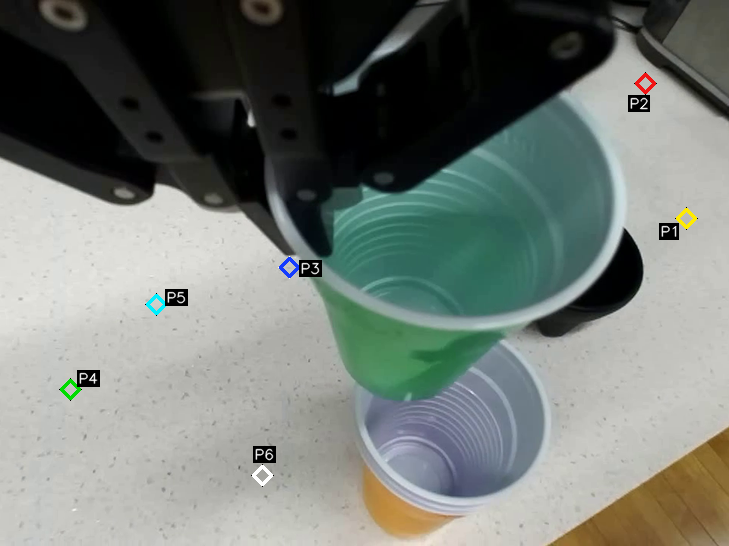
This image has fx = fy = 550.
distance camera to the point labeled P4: 37.7 centimeters
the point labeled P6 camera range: 35.3 centimeters
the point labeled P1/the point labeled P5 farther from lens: the point labeled P1
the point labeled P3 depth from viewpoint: 45.9 centimeters
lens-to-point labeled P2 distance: 71.5 centimeters
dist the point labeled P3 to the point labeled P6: 17.0 centimeters
